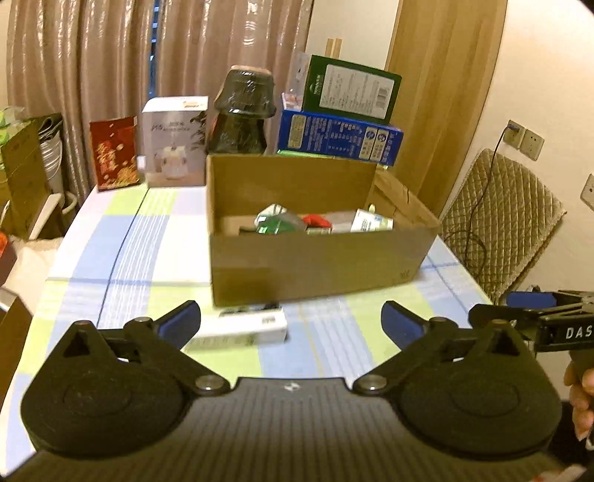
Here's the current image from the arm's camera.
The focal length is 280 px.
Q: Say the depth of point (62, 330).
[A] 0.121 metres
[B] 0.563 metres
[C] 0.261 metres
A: [C] 0.261 metres
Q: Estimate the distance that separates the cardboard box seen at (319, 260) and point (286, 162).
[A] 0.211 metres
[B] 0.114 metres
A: [A] 0.211 metres
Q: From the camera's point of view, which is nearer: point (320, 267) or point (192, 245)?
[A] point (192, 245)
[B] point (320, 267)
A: [B] point (320, 267)
